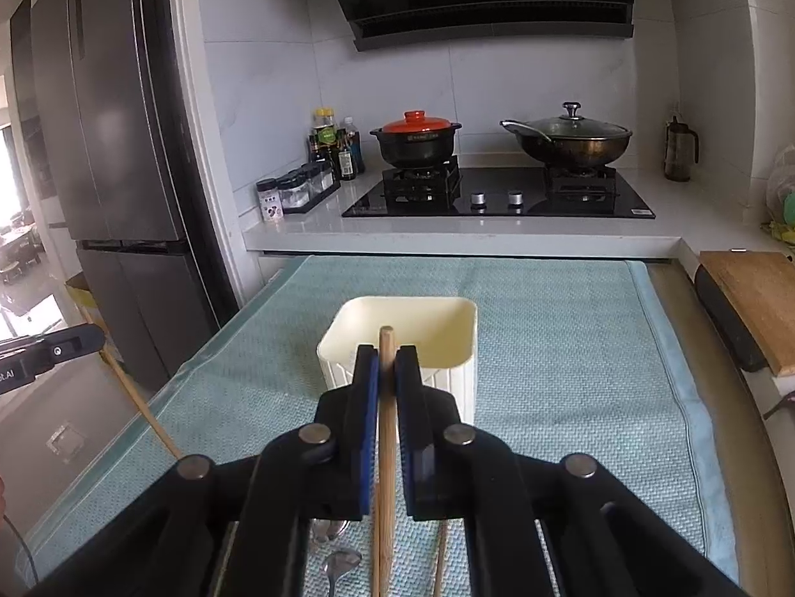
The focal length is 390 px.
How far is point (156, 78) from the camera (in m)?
0.782
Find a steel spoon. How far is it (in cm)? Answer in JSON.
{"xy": [339, 564], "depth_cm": 27.9}
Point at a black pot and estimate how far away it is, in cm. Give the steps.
Position in the image: (431, 148)
Edge pixels: (380, 150), (453, 144)
Size in pixels = sqrt((453 - 380)^2 + (150 - 144)^2) = 73 px
Physical size ≈ 19.8 cm
Depth = focal length * physical size / size in pixels = 390 * 19.8 / 73 = 105.8 cm
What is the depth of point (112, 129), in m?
0.922
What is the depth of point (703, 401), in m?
0.350
